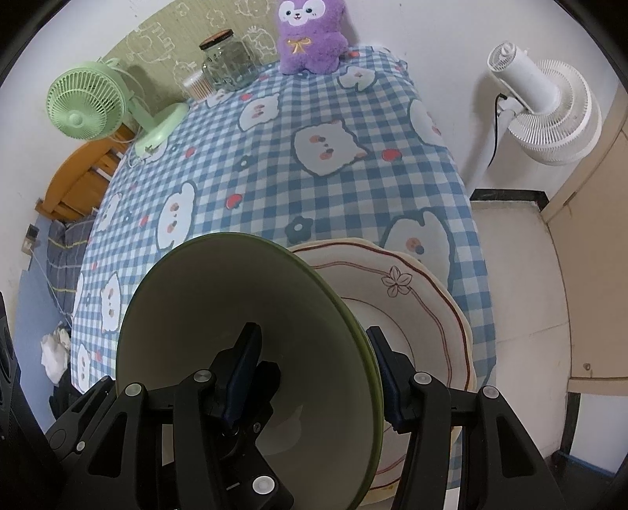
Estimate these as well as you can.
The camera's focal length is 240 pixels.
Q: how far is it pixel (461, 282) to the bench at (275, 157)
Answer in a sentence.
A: The bench at (275, 157) lies at a distance from pixel (461, 282) of about 25.3cm.
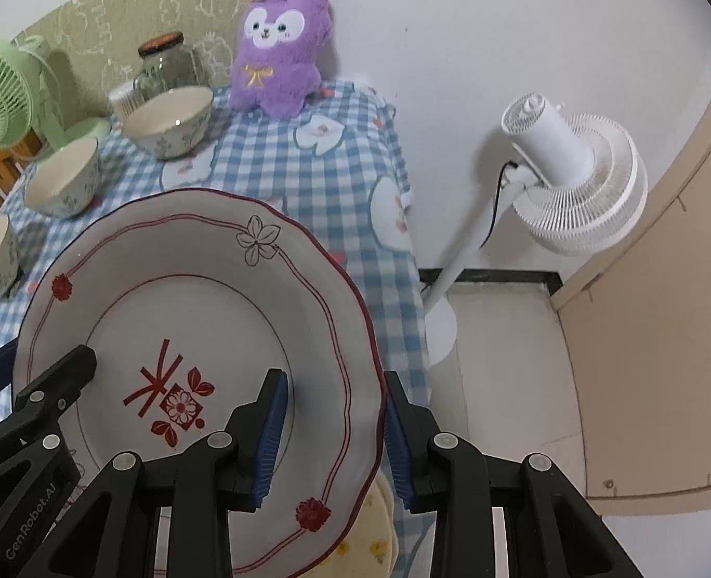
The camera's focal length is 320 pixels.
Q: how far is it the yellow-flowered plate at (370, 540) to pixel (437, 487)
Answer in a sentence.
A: Pixel (437, 487) lies at a distance from the yellow-flowered plate at (370, 540) of about 13.3cm.
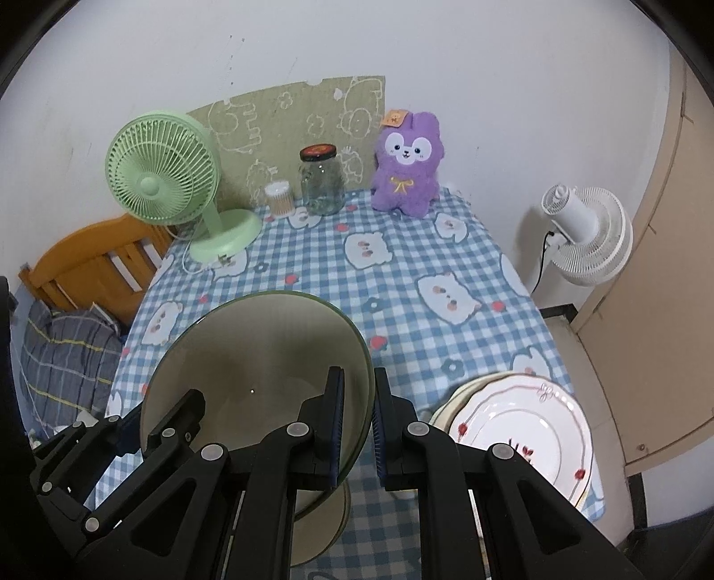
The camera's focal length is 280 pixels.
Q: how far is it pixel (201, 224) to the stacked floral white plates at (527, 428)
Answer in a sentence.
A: The stacked floral white plates at (527, 428) lie at a distance from pixel (201, 224) of about 68.0cm.
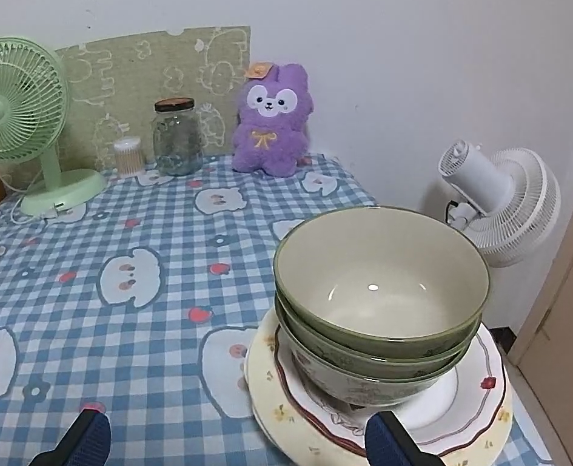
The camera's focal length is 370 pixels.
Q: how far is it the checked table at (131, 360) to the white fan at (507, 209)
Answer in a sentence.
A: The white fan at (507, 209) lies at a distance from the checked table at (131, 360) of about 74.0cm.
